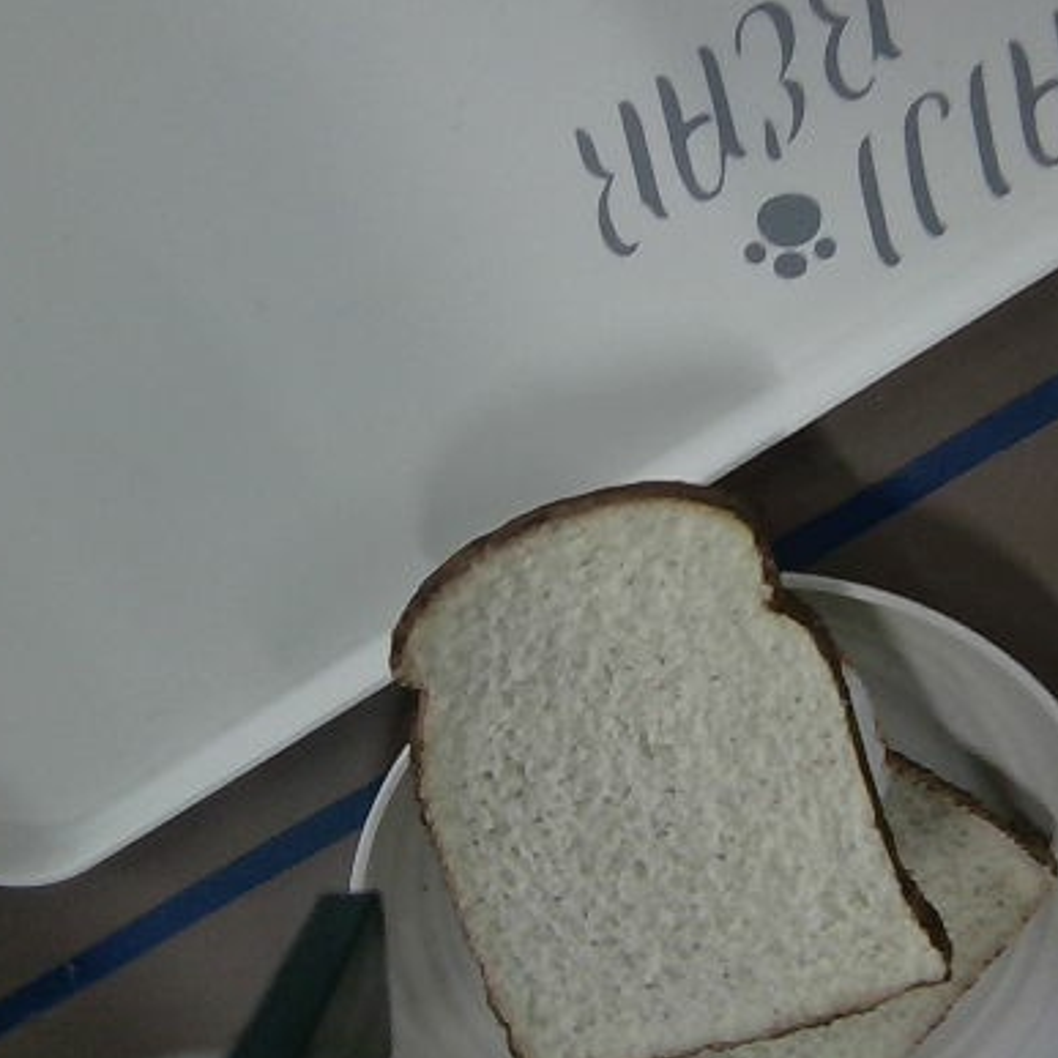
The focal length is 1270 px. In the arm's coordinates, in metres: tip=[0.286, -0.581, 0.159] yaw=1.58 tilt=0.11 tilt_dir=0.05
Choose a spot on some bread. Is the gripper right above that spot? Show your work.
Bread: at (654, 821)
Where the gripper would land: (721, 594)
Error right in the image ≈ -0.016 m
Error up in the image ≈ -0.054 m
Image right, in the arm's axes = (cos(yaw), sin(yaw)) = (cos(1.58), sin(1.58)) = (-0.009, 1.000)
Image up, in the arm's axes = (-sin(yaw), cos(yaw)) = (-1.000, -0.009)
Move = error right × image right + error up × image up = -0.016 × (-0.009, 1.000) + (-0.054) × (-1.000, -0.009) = (0.054, -0.016) m
Goal = tip + move = (0.286, -0.581) + (0.054, -0.016) = (0.340, -0.597) m
Distance to move = √(0.054² + (-0.016)²) = 0.056 m
Lined up (within 0.02 m)? 0.056 ≥ 0.02, so no
